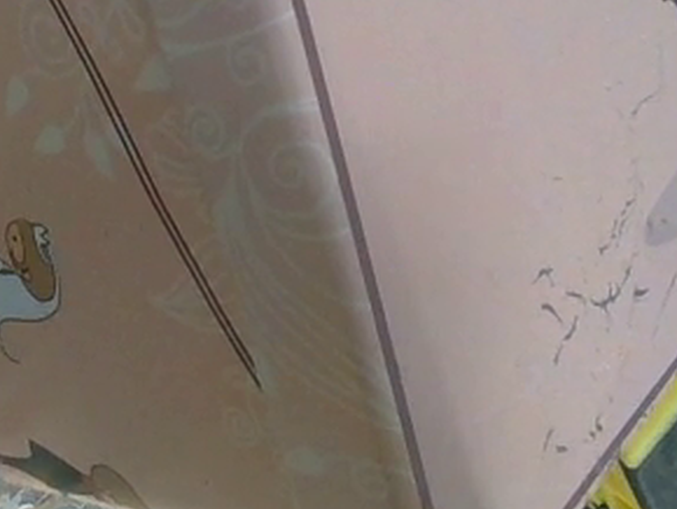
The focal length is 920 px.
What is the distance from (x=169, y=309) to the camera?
9.3 cm

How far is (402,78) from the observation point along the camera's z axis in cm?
8.5

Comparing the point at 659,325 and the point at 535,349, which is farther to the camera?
the point at 659,325

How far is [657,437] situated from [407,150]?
133mm

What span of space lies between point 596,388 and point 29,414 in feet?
0.241

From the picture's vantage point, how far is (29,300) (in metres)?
0.111

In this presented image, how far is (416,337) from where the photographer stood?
82 mm

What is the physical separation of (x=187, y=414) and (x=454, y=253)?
0.033 metres

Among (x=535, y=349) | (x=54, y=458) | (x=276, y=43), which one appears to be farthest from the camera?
(x=54, y=458)

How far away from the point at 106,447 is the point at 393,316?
50 millimetres

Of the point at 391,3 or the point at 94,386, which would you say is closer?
the point at 391,3

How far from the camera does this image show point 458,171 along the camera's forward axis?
0.298 ft

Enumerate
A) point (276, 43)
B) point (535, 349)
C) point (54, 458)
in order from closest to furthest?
point (276, 43)
point (535, 349)
point (54, 458)

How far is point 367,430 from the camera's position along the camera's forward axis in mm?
79

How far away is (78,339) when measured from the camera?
4.20 inches

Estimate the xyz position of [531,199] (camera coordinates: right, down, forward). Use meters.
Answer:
(0.021, -0.006, 0.102)

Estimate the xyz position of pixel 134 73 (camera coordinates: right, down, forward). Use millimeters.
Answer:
(-19, -17, 83)

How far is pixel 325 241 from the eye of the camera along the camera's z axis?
0.249 ft

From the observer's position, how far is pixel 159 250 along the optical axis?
9.0 centimetres

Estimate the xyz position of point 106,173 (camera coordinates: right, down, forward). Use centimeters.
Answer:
(-2.4, -0.8, 9.1)

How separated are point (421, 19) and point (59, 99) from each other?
1.47 inches

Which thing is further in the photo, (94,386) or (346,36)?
(94,386)
